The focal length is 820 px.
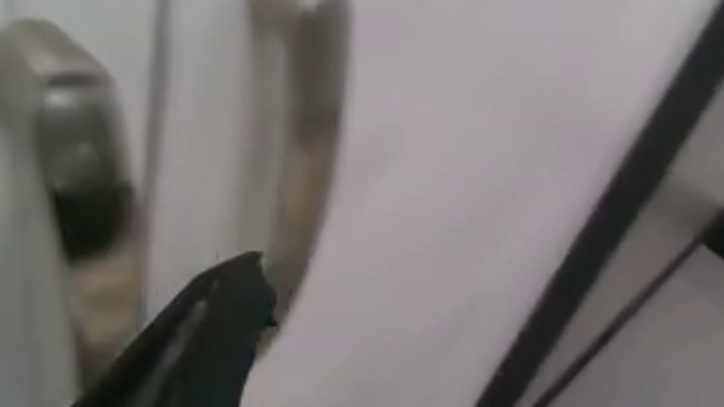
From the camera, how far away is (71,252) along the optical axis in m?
0.138

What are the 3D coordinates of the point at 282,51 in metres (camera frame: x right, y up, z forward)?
(-0.014, 0.028, 0.165)

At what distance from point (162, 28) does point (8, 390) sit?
0.066m

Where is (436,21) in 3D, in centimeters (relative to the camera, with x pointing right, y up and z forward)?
(1.9, 4.6, 21.7)

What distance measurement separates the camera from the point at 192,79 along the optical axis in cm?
15.2

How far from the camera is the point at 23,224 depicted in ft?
0.440

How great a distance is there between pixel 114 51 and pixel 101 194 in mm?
22

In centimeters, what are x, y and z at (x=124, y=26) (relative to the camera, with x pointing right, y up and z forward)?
(-3.4, 2.6, 13.4)

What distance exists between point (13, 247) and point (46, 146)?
0.069 ft

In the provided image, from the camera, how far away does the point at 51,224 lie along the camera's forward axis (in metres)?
0.134

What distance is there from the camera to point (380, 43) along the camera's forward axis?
20.0 cm

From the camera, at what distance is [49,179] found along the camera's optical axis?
127 mm

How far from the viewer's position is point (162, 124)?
0.151 meters

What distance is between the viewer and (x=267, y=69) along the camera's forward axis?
16.8cm

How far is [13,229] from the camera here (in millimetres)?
133
